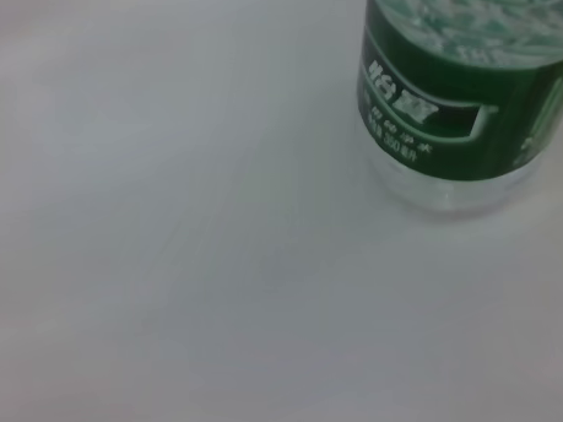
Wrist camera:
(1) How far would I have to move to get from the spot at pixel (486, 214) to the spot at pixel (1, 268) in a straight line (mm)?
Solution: about 154 mm
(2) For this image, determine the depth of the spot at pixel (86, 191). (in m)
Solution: about 0.246 m
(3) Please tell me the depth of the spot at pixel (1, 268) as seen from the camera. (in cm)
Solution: about 23.5 cm
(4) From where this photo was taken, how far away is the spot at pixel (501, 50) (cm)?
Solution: about 16.1 cm
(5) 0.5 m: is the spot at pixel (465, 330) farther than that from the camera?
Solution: nope
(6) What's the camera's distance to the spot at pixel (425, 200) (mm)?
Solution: about 226 mm
